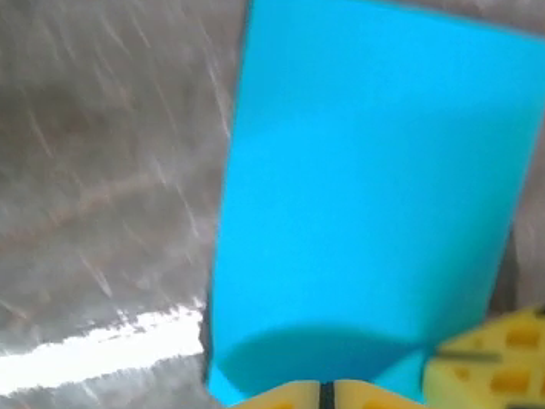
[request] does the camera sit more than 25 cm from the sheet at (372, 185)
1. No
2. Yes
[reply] 1.
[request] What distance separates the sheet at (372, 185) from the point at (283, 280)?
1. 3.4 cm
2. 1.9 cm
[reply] 1.
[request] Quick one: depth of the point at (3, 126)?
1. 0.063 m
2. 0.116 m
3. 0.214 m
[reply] 2.
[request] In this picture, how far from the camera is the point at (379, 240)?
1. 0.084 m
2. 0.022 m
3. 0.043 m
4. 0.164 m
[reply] 4.
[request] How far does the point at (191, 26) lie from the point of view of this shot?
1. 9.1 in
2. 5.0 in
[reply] 2.
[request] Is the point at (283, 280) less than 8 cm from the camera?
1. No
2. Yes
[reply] 1.
